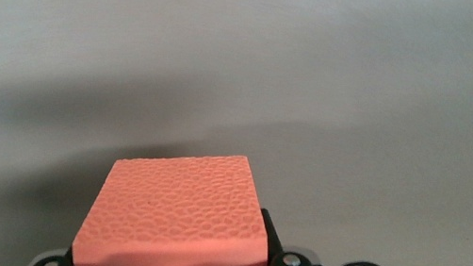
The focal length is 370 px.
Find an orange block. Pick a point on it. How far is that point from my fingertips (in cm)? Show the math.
Where the fingertips would meet: pixel (181, 223), depth: about 16.4 cm
Orange block: pixel (171, 240), depth: about 11.6 cm
Ahead = object depth - fingertip depth = 11.6 - 16.4 = -4.8 cm
Right of the fingertips: about 0.0 cm
Down from the fingertips: about -1.2 cm
Distance = sqrt(ahead^2 + right^2 + down^2) = sqrt((-4.8)^2 + 0.0^2 + (-1.2)^2) = 4.9 cm
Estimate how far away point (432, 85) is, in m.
0.233
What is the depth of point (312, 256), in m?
0.253
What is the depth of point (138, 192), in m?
0.141
